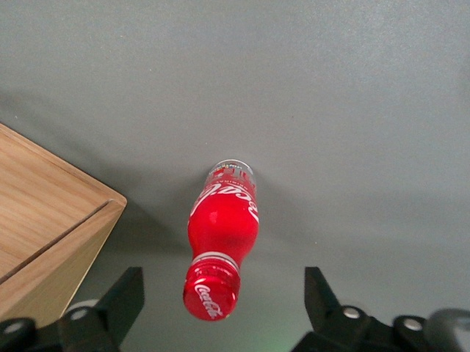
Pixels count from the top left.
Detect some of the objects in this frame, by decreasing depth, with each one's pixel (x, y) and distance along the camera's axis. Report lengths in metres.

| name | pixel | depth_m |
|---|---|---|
| wooden box | [56, 218] | 0.226 |
| red coca-cola bottle | [223, 221] | 0.187 |

